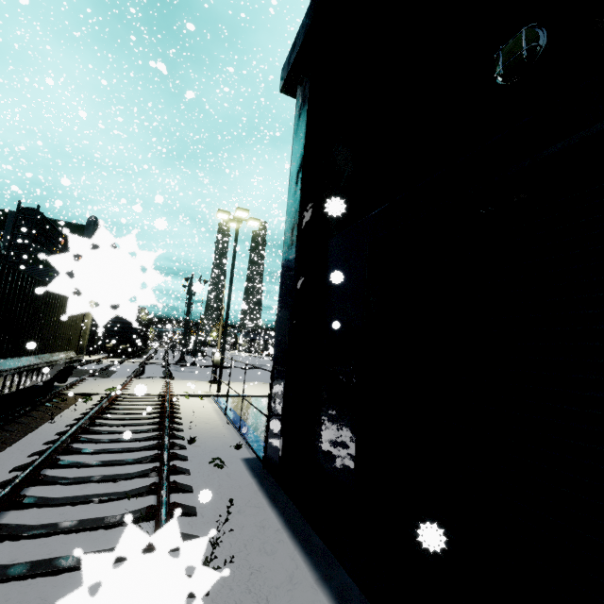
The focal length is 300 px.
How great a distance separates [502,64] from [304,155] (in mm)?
4736

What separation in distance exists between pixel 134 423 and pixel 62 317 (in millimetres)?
10506

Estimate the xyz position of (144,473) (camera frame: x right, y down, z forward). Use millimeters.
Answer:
(-2915, 3177, 5602)

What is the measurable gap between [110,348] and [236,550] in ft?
123

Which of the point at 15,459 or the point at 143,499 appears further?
the point at 15,459

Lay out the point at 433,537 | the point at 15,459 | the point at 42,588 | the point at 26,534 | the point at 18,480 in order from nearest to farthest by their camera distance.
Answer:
1. the point at 433,537
2. the point at 42,588
3. the point at 26,534
4. the point at 18,480
5. the point at 15,459

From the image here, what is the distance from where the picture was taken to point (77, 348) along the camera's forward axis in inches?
567

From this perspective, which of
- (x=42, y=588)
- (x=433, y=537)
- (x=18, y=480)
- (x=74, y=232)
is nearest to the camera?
(x=433, y=537)

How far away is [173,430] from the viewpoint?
856 cm

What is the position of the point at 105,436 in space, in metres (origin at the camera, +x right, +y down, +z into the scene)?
(-5.09, 3.48, 7.81)

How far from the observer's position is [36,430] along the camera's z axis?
8.12m

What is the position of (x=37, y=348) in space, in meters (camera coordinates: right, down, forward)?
(-8.70, 1.54, 9.93)

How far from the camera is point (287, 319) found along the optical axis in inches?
265

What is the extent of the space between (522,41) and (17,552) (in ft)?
25.1

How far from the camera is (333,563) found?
385 cm

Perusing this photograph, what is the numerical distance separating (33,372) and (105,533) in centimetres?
826

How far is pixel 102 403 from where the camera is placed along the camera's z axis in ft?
33.7

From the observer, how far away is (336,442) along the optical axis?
5.19 metres

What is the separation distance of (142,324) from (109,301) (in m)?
47.2

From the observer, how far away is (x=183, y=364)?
111ft

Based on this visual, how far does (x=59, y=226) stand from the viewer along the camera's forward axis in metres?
34.2

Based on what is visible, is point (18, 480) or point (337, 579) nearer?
point (337, 579)

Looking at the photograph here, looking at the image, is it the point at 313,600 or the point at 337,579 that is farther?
the point at 337,579
